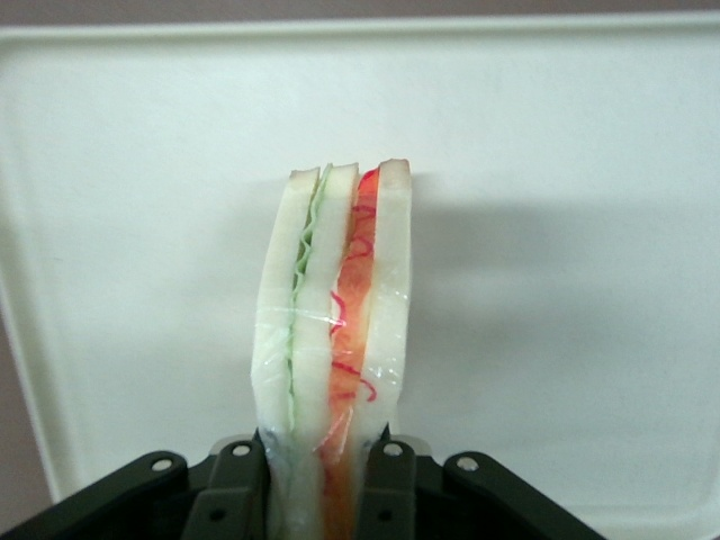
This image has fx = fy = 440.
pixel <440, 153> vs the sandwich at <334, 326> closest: The sandwich at <334, 326>
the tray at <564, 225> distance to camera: 20.4 centimeters
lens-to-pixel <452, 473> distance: 10.7 centimeters
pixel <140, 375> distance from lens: 23.2 centimeters
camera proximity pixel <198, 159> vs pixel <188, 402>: Pixel <198, 159>
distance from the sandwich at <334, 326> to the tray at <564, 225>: 13.6 centimeters
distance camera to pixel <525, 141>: 19.5 centimeters
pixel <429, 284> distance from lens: 21.2 centimeters
